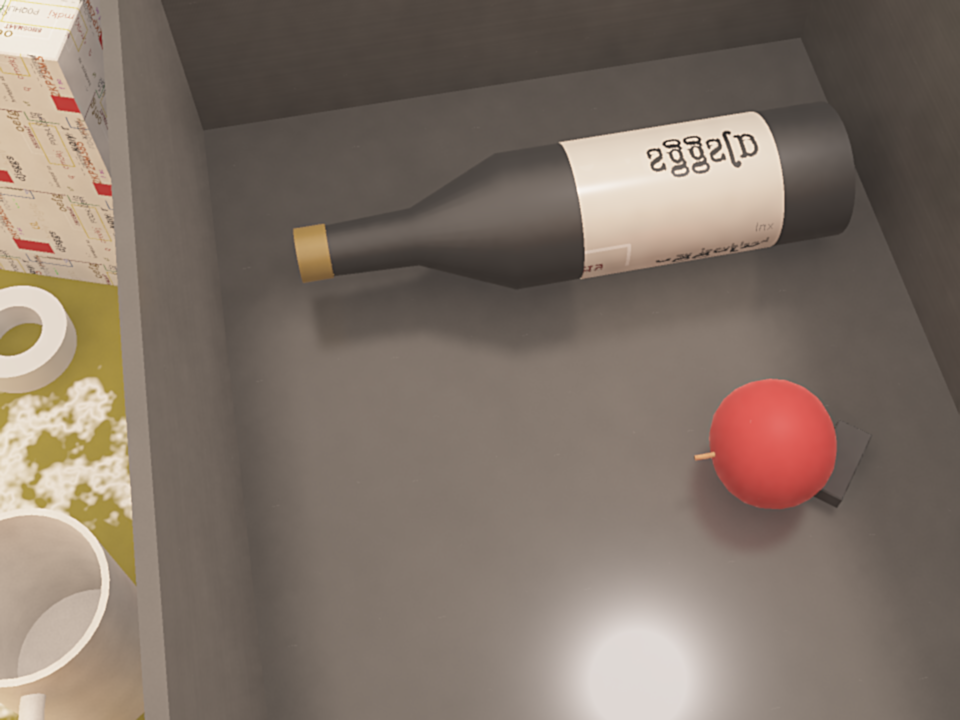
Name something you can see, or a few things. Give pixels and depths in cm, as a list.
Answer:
- bottle (612, 203): 64.0 cm

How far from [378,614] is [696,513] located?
172 millimetres

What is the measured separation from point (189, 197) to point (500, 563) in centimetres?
24.8

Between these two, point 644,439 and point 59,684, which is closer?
point 59,684

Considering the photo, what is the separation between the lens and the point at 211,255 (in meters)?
0.683

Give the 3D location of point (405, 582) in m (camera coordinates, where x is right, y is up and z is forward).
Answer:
(-0.038, -0.113, 0.616)

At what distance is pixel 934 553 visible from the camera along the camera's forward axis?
24.44 inches

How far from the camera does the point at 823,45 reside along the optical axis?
2.463 ft

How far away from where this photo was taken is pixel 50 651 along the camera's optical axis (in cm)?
59.9

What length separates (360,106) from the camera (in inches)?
29.94

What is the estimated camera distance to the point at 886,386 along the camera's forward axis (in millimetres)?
666

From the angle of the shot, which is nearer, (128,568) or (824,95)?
(128,568)

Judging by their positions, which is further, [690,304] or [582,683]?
[690,304]

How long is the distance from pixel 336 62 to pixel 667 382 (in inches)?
10.73

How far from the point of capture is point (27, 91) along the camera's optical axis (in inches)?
21.74

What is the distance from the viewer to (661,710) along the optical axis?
0.585m

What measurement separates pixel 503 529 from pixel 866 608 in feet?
0.610

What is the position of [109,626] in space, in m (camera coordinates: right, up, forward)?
(-0.156, -0.112, 0.510)
